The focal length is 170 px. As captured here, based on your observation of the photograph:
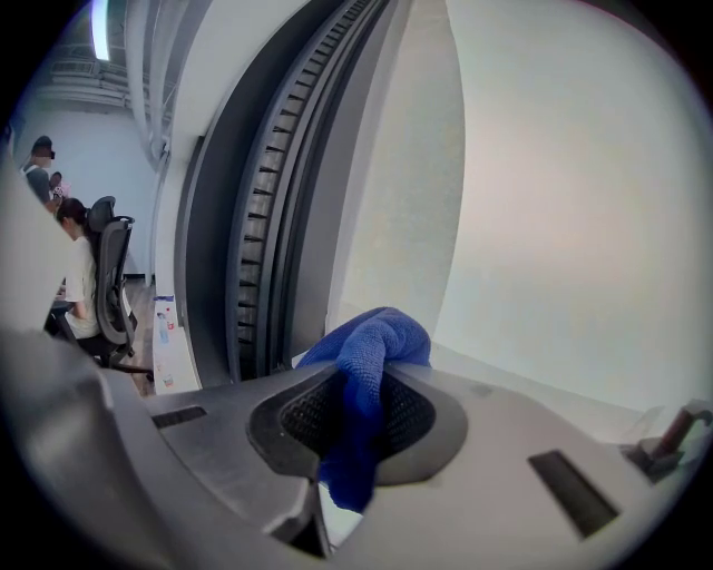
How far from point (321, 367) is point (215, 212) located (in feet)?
0.39

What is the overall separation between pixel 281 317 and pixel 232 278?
0.04 meters

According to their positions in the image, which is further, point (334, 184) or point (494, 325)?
point (334, 184)

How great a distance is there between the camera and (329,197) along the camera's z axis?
112mm

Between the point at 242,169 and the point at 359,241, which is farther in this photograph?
the point at 359,241

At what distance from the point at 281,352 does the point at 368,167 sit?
172 mm

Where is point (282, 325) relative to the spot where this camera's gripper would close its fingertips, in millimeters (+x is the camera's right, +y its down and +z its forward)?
(-50, -20, 10)

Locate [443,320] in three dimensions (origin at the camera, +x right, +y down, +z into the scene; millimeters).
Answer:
(59, 27, 109)

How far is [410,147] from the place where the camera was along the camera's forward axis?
112mm

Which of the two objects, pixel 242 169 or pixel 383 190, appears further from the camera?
pixel 383 190

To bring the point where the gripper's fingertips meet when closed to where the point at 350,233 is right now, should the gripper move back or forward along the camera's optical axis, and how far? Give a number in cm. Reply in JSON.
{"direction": "forward", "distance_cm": 3.6}

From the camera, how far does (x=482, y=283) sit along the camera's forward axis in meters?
0.09

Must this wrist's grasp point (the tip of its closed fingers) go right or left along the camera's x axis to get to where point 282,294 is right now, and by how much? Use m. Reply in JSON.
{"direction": "left", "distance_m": 0.047}

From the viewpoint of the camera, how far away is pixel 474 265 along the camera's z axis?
0.319 feet

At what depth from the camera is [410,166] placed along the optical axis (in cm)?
11.4

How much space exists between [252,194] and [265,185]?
1.1 cm

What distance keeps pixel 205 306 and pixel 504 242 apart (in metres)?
0.21

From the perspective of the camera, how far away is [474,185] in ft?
0.30

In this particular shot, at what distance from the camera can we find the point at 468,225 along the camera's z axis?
97 mm

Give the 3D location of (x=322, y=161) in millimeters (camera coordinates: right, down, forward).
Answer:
(-25, -79, 97)

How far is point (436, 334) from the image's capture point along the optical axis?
112mm

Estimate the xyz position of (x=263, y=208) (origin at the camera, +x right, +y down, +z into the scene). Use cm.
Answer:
(-5.9, -4.4, 9.1)

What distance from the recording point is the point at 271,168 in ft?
0.28

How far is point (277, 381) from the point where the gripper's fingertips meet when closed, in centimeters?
5.0

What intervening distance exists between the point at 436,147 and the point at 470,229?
7.0cm
